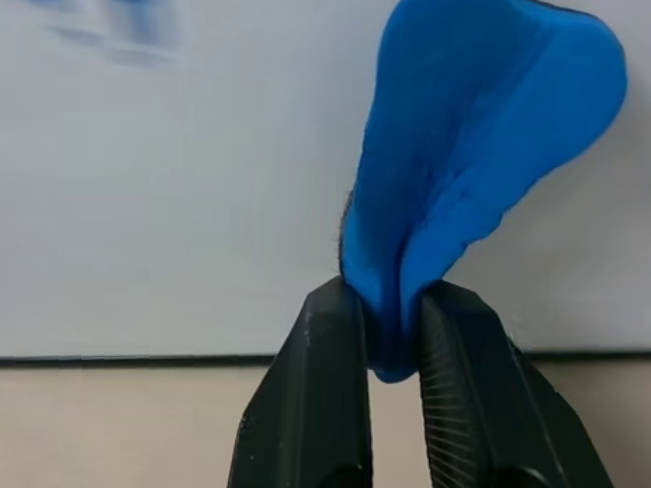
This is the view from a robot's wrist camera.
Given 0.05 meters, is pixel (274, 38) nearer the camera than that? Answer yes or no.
No.
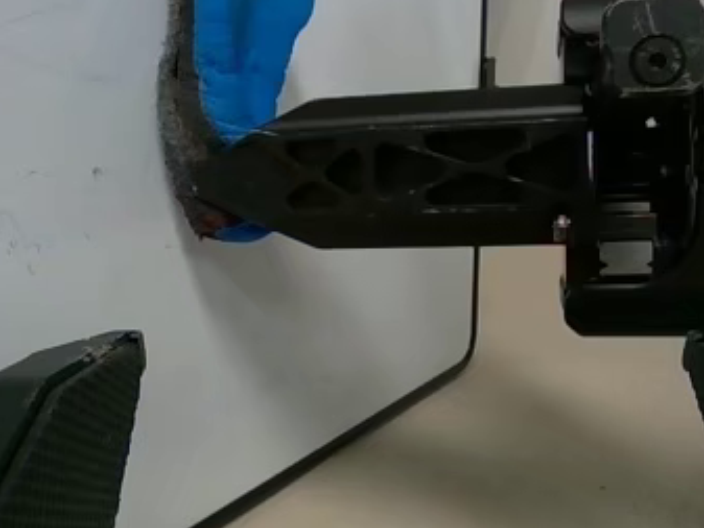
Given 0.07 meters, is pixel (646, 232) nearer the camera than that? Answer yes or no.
No.
